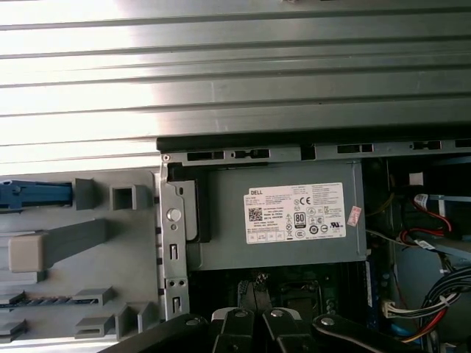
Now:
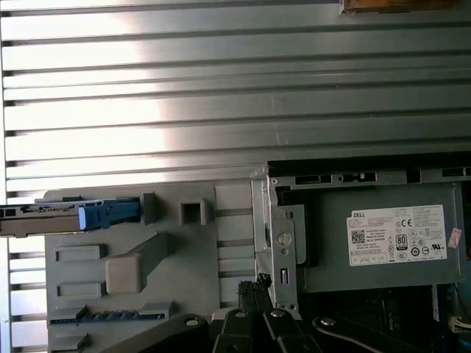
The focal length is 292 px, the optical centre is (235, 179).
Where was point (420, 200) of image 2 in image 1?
[319, 178]
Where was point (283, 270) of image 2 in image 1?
[173, 245]
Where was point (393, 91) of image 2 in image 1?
[334, 78]
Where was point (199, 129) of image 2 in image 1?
[138, 115]
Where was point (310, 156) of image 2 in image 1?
hidden
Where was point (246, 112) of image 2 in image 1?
[186, 99]
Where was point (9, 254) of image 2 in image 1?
out of view
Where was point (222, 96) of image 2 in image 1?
[162, 83]
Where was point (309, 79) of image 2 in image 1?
[250, 65]
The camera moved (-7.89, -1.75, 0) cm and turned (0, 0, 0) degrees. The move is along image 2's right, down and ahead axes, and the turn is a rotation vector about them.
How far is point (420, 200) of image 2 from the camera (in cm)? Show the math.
Match in image 1: (319, 178)
Lens distortion: small
Without the rotation = (319, 178) rotated by (0, 0, 0) degrees = (319, 178)
Disparity in x = 319 - 420 = -101 px
Pixels from centre = 319 - 235 = 84 px
Depth = (focal length * move right - pixels from centre * move ahead) / disparity = (292 * (-7.89) - 84 * 0) / (-101) = (-2303.88 - 0) / (-101) = -2303.88 / (-101) = 22.8 cm
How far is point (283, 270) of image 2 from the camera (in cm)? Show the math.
Match in image 1: (173, 245)
Lens distortion: small
Without the rotation = (173, 245) rotated by (0, 0, 0) degrees = (173, 245)
Disparity in x = 173 - 283 = -110 px
Pixels from centre = 173 - 235 = -62 px
Depth = (focal length * move right - pixels from centre * move ahead) / disparity = (292 * (-7.89) - (-62) * 0) / (-110) = (-2303.88 - 0) / (-110) = -2303.88 / (-110) = 20.9 cm
